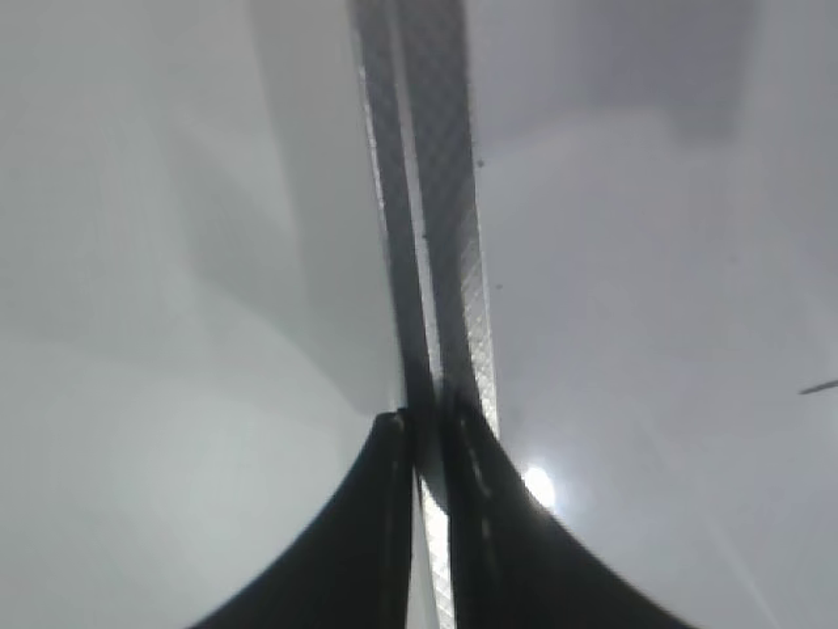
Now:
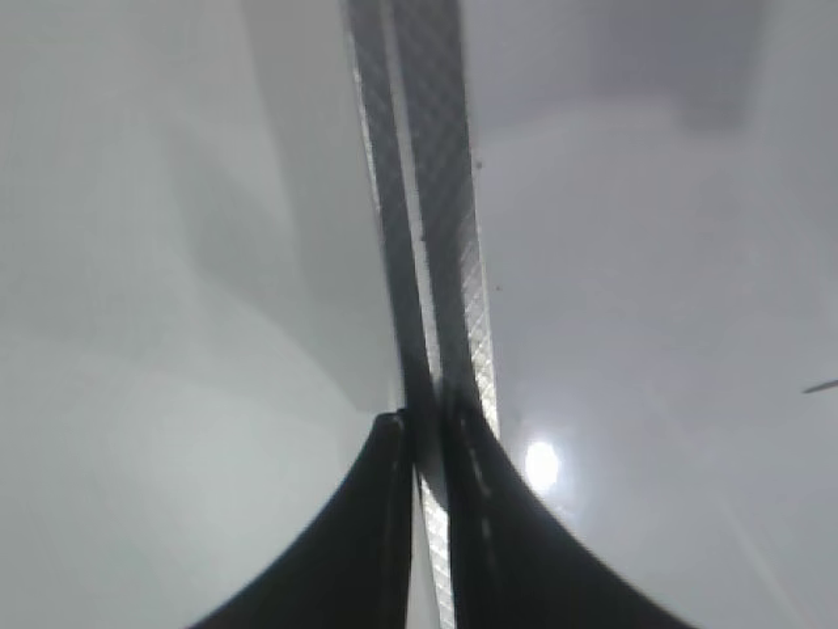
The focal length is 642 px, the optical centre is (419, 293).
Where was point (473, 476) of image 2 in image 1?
on the gripper
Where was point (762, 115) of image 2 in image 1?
[740, 159]
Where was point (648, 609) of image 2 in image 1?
on the gripper
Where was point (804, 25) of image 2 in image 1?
[779, 75]
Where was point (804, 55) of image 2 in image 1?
[779, 103]
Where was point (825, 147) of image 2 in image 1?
[800, 188]
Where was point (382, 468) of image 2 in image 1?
on the gripper
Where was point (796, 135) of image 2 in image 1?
[773, 177]
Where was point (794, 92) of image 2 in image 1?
[769, 137]
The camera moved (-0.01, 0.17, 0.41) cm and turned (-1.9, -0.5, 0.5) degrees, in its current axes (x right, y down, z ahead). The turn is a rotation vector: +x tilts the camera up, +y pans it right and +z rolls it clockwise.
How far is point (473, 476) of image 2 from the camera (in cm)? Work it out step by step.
In image 1: it moves with the camera, so can't triangulate
Depth by eye ~ 9.3 cm
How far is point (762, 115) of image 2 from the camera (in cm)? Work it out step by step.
In image 1: (740, 159)
Lens distortion: small
Corrected for the turn = (740, 159) rotated by (1.9, 0.5, -0.5) degrees = (748, 133)
Disparity in y = 133 - 115 = 18 px
Pixels from centre = 133 - 293 = -160 px
Depth = (focal length * move down - pixels from centre * move ahead) / disparity = (642 * 0.17 - (-160) * 0.41) / 18 = (109.14 - (-65.6)) / 18 = 174.74 / 18 = 9.7 cm
